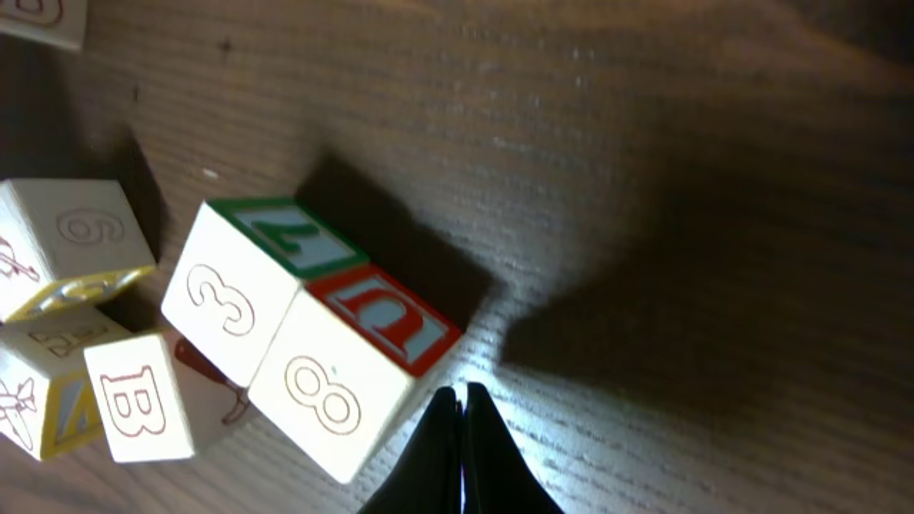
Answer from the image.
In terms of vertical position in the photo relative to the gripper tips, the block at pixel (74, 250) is further up.
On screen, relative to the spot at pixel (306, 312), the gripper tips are lower.
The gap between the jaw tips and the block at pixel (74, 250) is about 0.115 m.
